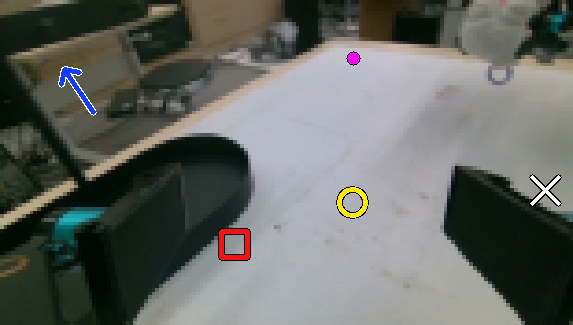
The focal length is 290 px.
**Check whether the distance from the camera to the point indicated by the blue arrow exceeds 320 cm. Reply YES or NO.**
NO

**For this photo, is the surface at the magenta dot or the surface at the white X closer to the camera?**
surface at the white X

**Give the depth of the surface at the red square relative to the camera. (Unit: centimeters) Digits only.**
27.0

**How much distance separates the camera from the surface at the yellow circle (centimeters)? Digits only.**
29.4

